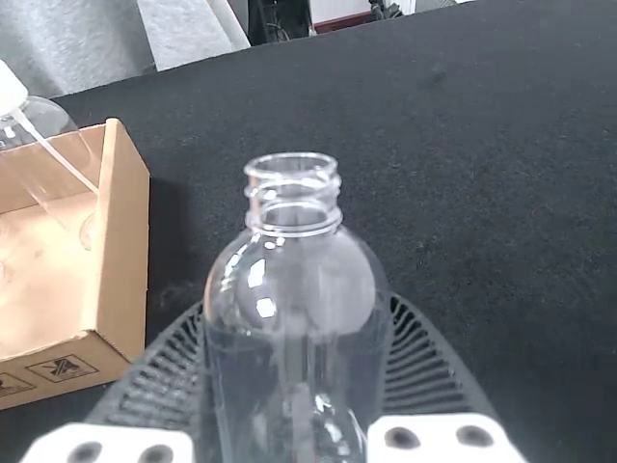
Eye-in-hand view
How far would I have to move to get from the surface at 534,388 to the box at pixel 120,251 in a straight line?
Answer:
roughly 20.4 centimeters
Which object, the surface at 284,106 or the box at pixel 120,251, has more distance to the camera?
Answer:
the surface at 284,106
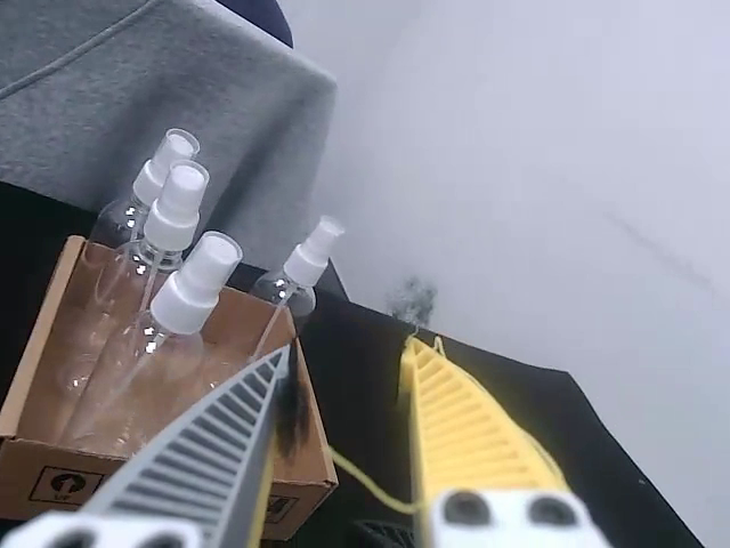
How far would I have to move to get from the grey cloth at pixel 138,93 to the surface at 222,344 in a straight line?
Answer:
roughly 23.1 centimeters
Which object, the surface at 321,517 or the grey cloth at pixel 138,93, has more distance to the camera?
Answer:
the grey cloth at pixel 138,93
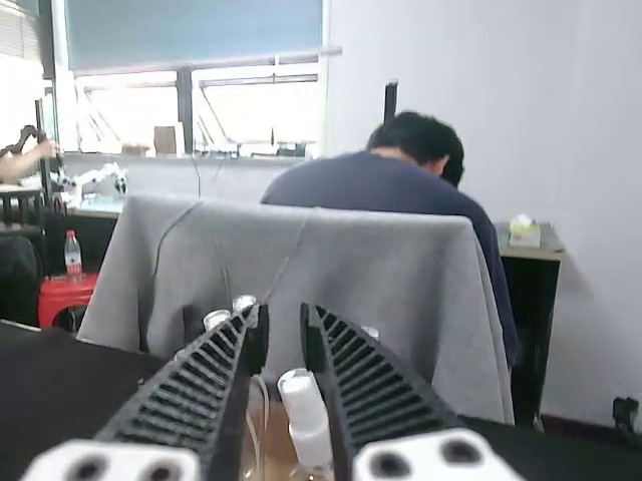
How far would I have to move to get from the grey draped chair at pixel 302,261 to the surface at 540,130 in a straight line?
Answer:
roughly 140.1 centimeters
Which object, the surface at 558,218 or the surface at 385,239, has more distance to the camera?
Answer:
the surface at 558,218
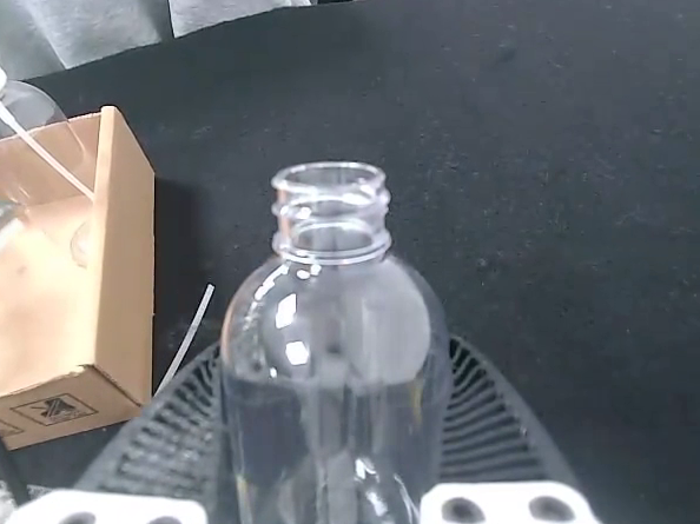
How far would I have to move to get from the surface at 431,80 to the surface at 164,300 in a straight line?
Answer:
roughly 18.6 centimeters
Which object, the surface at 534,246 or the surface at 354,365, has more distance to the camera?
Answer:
the surface at 534,246
